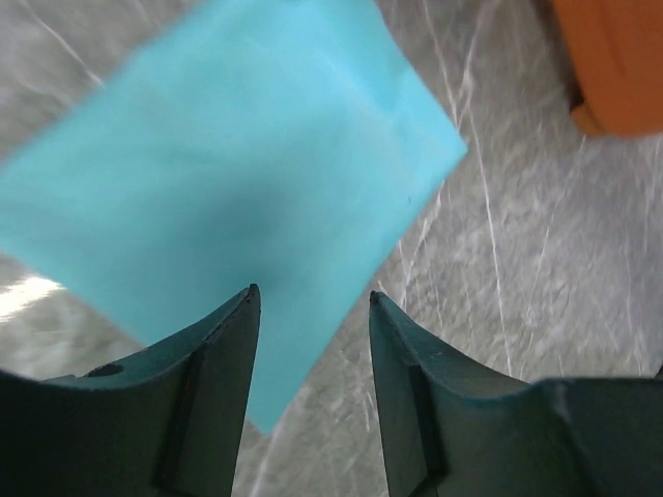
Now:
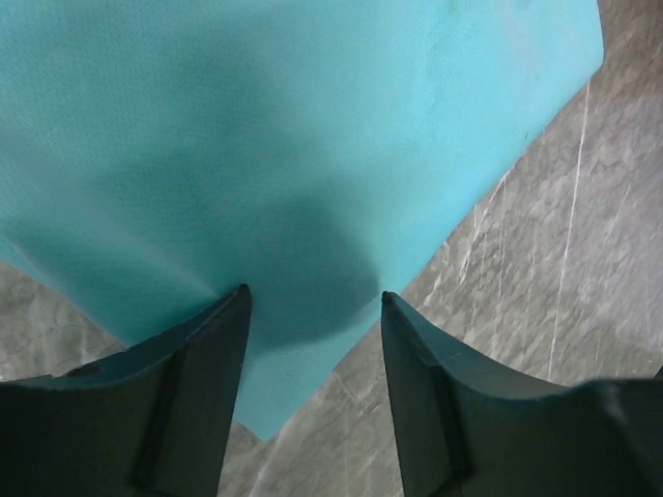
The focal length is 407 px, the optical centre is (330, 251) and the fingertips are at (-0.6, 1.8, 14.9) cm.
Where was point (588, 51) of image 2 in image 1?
[450, 149]
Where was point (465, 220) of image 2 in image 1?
[394, 270]
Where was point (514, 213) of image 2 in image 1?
[438, 261]
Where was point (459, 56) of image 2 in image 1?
[349, 163]
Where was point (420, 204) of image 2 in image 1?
[342, 262]
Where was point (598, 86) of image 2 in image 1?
[489, 162]
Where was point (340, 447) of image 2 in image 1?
[324, 448]
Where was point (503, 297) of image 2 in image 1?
[446, 326]
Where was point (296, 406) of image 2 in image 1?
[282, 412]
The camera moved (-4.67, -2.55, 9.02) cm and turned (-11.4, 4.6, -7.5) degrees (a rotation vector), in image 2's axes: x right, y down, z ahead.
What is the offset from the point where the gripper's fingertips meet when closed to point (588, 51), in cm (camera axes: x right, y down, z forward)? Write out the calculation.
In image 1: (450, 149)
Lens distortion: small
Corrected for the turn = (450, 149) rotated by (11.4, -4.6, 7.5) degrees = (440, 77)
Shift in x = 440 - 588 = -148 px
Pixels from centre = 440 - 330 = 110 px
Depth = (focal length * move right - pixels from centre * move ahead) / shift = (407 * (-4.67) - 110 * 9.02) / (-148) = (-1900.69 - 992.2) / (-148) = -2892.89 / (-148) = 19.5 cm
Right of the camera ≈ 12.6 cm
Down from the camera ≈ -9.7 cm
From the fingertips = (right, down, depth) - fingertips = (12.6, -9.7, 19.5) - (-0.6, 1.8, 14.9) = (13.2, -11.5, 4.6) cm
Between the fingers? no
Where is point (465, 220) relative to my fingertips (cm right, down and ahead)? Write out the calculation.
In image 1: (394, 270)
Lens distortion: small
Corrected for the turn = (394, 270) rotated by (11.4, -4.6, 7.5) degrees = (364, 195)
Shift in x = 364 - 465 = -101 px
Pixels from centre = 364 - 330 = 34 px
Depth = (focal length * move right - pixels from centre * move ahead) / shift = (407 * (-4.67) - 34 * 9.02) / (-101) = (-1900.69 - 306.68) / (-101) = -2207.37 / (-101) = 21.9 cm
Right of the camera = (x - centre x) * depth / focal length = (465 - 330) * 21.9 / 407 = 7.3 cm
Down from the camera = (y - centre y) * depth / focal length = (220 - 251) * 21.9 / 407 = -1.7 cm
From the fingertips = (right, down, depth) - fingertips = (7.3, -1.7, 21.9) - (-0.6, 1.8, 14.9) = (7.9, -3.5, 7.0) cm
Between the fingers? no
